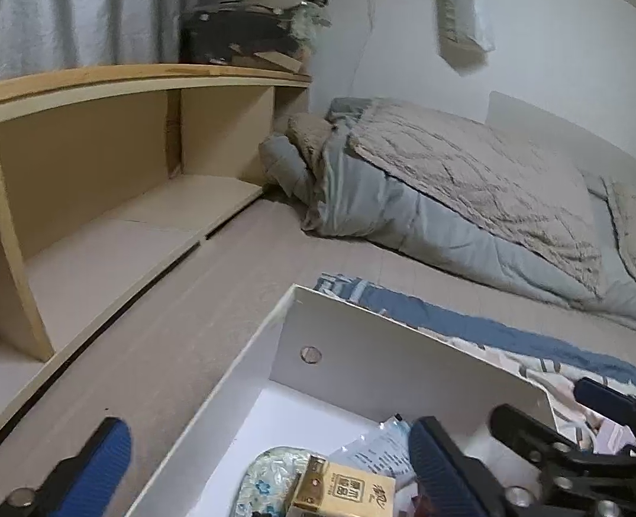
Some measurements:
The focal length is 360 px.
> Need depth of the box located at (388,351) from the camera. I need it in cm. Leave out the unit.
31.1
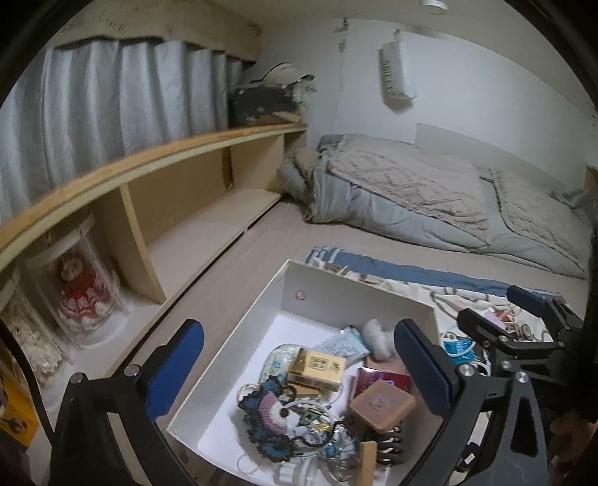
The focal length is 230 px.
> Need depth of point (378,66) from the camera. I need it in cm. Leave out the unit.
78.0
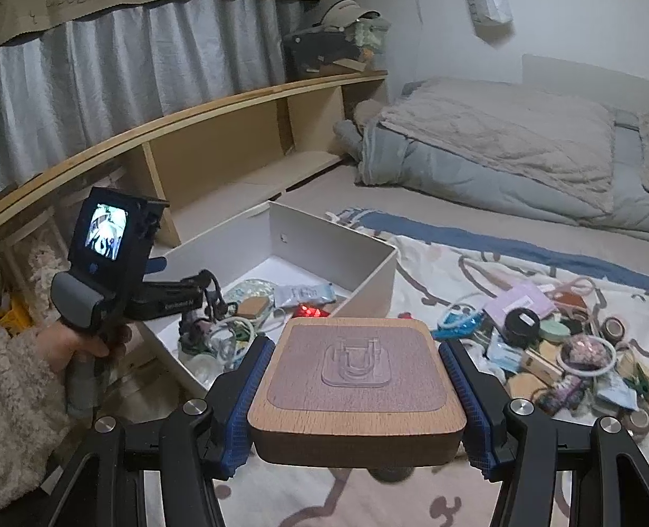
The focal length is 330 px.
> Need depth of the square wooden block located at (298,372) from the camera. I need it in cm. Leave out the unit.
10.0
